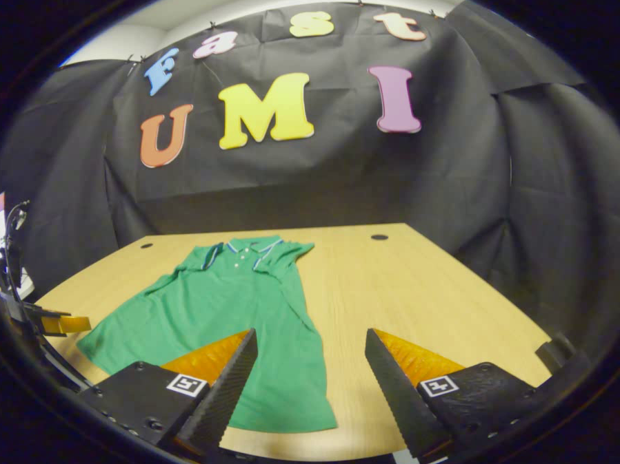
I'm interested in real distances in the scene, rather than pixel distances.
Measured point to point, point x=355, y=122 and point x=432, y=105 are 297 mm apart.
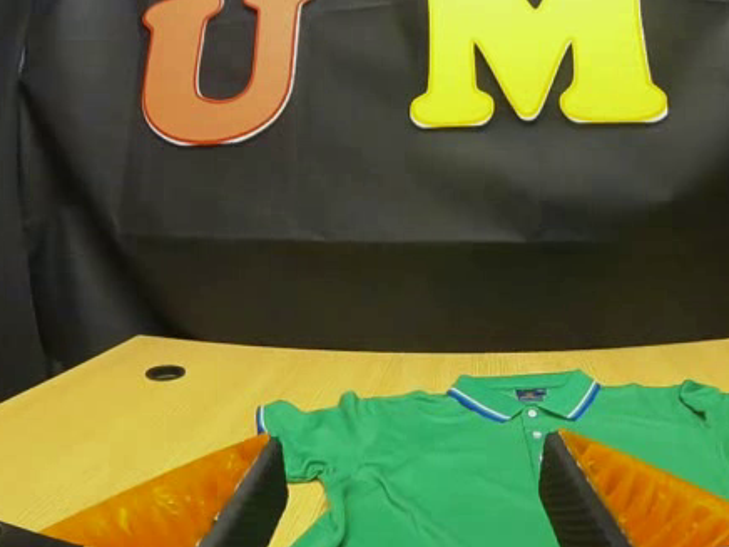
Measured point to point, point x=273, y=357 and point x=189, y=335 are 184 mm apart.
